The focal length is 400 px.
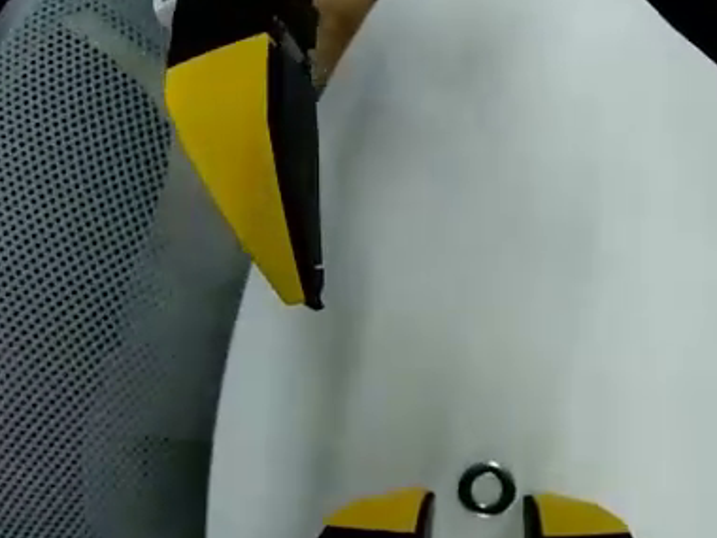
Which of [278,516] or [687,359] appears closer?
[687,359]

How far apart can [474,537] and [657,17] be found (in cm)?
29.6

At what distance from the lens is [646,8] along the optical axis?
0.167 metres

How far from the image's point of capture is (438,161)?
15.8cm

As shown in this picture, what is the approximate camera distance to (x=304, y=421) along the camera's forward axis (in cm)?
13.7

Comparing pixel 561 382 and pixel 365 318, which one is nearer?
pixel 561 382

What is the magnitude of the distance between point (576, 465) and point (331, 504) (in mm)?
87

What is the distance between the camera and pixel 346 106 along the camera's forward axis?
18.4cm

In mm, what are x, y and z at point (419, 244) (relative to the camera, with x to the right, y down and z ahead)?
(22, -9, 147)

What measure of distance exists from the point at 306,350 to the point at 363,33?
0.177 meters

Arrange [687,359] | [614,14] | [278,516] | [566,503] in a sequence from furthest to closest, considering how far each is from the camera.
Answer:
[614,14]
[278,516]
[687,359]
[566,503]

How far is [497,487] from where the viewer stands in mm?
110

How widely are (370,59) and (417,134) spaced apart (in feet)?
0.210

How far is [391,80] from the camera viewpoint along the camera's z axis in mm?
183

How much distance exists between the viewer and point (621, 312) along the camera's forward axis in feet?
0.384

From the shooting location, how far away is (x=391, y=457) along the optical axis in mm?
124

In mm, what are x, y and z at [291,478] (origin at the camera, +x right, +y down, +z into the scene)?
(-28, 74, 132)

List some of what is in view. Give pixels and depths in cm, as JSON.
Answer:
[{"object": "small steel washer", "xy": [485, 489], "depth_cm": 11.1}]
